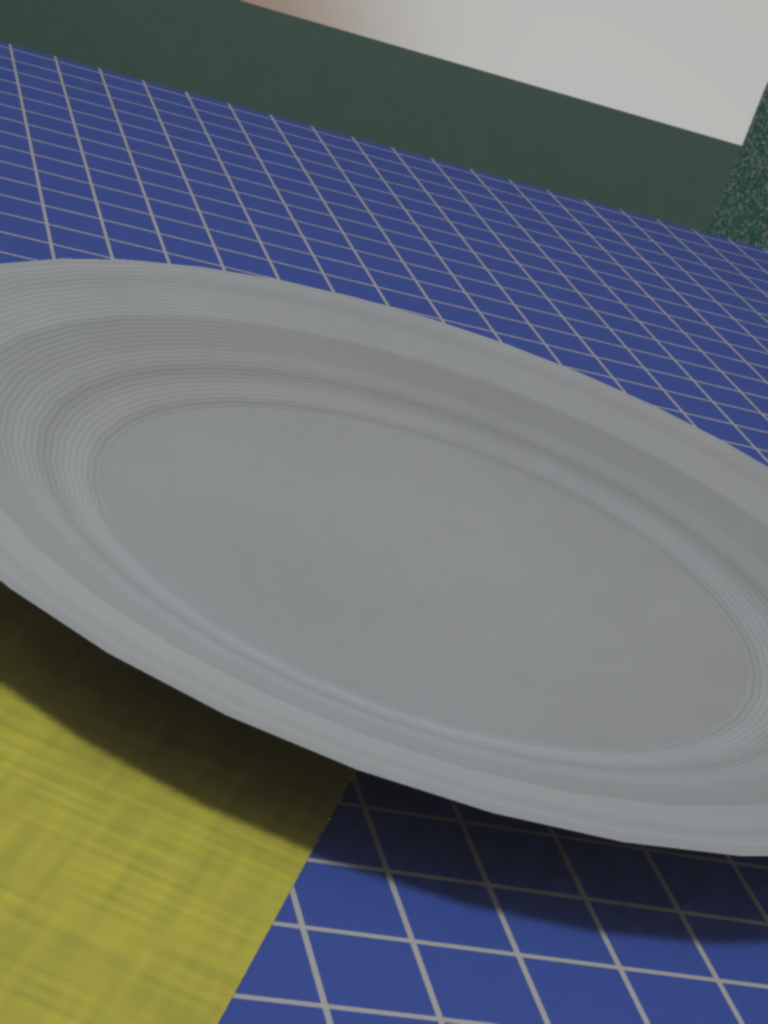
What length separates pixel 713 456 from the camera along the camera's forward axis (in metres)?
0.539

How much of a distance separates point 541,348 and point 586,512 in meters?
0.151

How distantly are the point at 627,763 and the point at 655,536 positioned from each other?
0.133 metres

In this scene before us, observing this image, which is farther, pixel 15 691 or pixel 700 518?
pixel 700 518

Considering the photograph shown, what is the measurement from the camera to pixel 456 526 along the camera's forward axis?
0.470 m

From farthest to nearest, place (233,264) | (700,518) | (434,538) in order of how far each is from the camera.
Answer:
(233,264) → (700,518) → (434,538)

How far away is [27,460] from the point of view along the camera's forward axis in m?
0.412

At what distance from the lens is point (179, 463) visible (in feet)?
1.480

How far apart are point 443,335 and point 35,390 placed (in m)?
0.150

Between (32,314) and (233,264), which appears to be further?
(233,264)

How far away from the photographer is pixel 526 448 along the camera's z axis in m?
0.528

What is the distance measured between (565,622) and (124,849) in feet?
0.506

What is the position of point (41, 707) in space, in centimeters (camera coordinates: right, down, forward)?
(-6.0, 3.4, 34.3)

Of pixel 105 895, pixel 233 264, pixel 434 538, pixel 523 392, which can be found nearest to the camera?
pixel 105 895

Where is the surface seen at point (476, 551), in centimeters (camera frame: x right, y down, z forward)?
(2.2, 0.9, 46.0)

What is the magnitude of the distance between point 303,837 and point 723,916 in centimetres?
8.0

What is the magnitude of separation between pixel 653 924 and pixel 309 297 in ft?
0.835

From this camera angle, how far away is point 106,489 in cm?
42.5

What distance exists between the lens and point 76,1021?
0.271 metres

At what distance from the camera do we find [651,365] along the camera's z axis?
26.50 inches

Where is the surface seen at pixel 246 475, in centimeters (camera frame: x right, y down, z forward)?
(-3.2, -0.9, 45.7)

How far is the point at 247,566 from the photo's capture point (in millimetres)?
413

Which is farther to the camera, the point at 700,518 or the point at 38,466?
the point at 700,518
